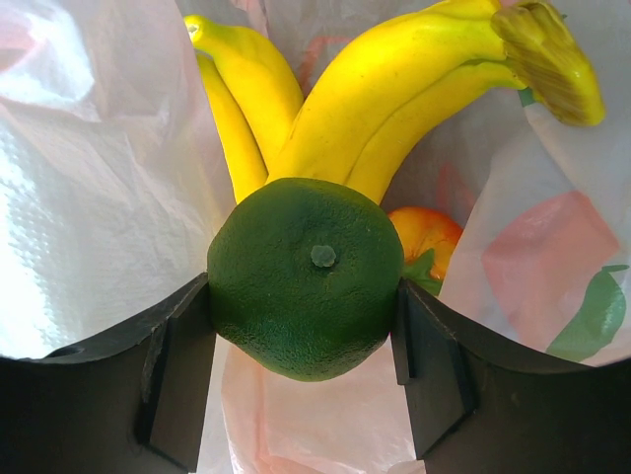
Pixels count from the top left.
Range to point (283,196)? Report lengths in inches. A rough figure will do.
5 inches.

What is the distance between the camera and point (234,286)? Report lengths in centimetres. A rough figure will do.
12 centimetres.

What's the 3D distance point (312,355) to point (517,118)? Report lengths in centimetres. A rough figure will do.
15 centimetres.

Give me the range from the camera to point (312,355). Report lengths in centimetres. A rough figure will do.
12 centimetres.

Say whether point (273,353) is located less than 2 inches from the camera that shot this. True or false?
False.

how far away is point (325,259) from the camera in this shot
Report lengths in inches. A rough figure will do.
5 inches.

